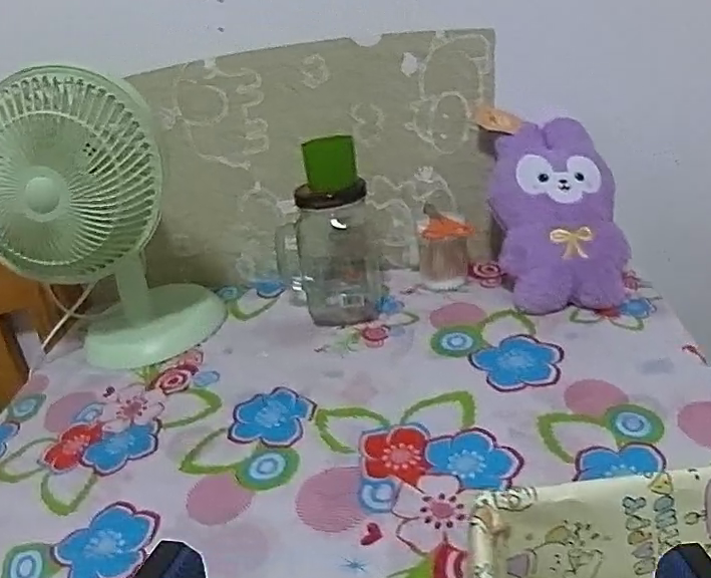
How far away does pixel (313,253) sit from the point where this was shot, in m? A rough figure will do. 0.61 m.
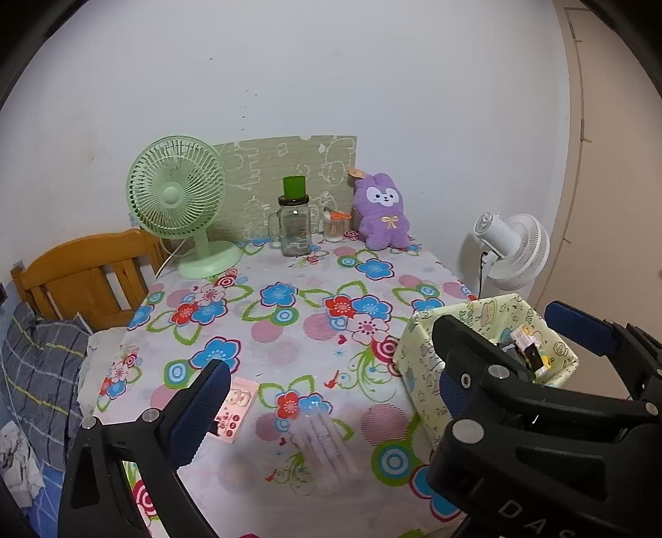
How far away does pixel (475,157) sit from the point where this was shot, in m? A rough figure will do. 0.69 m.
